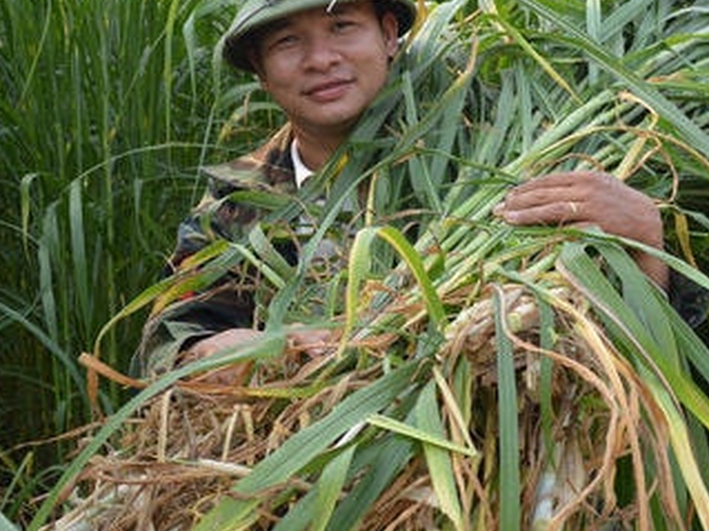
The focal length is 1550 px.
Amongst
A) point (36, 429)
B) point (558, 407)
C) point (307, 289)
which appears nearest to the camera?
point (558, 407)

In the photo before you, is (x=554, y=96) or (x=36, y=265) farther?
(x=36, y=265)

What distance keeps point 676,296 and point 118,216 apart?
0.93 metres

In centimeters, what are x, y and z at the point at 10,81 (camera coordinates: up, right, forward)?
(26, -49, 222)

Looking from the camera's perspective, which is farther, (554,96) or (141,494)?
(554,96)

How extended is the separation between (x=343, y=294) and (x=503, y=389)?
0.39 m

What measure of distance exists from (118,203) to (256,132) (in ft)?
0.94

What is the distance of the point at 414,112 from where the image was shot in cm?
168

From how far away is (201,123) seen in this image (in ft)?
7.95

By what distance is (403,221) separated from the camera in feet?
5.28

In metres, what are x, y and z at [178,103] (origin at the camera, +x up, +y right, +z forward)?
(0.25, -0.27, 2.40)

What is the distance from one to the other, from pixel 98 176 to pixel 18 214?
0.13 m

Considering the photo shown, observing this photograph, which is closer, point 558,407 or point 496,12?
point 558,407

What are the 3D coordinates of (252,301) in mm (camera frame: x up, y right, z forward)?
(-40, -115, 1755)

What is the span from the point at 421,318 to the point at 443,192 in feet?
1.34

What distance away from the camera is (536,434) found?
120 centimetres

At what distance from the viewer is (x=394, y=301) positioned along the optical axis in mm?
1351

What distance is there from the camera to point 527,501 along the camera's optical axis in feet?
3.83

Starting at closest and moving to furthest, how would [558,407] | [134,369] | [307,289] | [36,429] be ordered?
[558,407]
[307,289]
[134,369]
[36,429]

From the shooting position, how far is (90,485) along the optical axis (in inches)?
71.7

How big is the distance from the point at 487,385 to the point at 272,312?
7.6 inches

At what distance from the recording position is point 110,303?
2.19 m

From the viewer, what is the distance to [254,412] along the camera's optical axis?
1.29 meters
